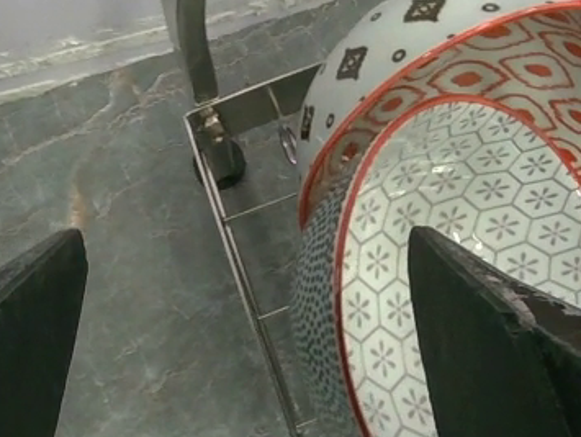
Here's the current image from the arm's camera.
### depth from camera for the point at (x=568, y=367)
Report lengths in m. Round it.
approx. 0.08 m

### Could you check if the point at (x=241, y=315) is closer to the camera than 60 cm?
yes

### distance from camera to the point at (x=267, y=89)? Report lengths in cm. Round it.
approx. 22 cm

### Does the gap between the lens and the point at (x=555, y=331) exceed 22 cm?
no

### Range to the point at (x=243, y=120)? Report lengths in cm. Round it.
approx. 23 cm

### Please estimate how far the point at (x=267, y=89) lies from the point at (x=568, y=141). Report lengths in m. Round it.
approx. 0.11 m

